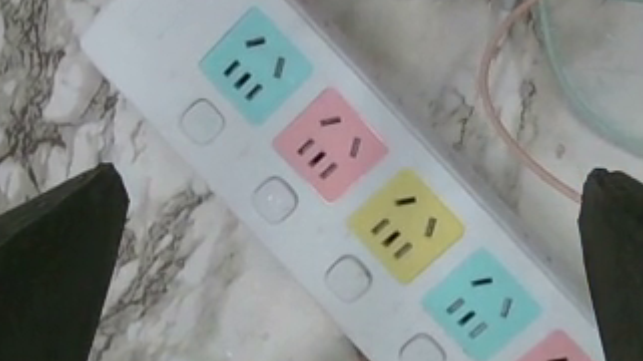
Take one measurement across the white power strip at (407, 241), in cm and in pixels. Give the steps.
Physical size ≈ 7.9 cm
Edge pixels: (331, 313), (476, 177)
Apparent size = sqrt((476 - 331)^2 + (313 - 177)^2) = 199 px
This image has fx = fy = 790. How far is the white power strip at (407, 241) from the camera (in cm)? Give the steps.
Depth = focal length * physical size / apparent size = 790 * 7.9 / 199 = 31.4 cm
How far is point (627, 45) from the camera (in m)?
0.319
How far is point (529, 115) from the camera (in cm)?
32.8
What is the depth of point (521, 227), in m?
0.313
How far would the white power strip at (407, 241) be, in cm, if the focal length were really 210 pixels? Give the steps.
Depth = focal length * physical size / apparent size = 210 * 7.9 / 199 = 8.3 cm
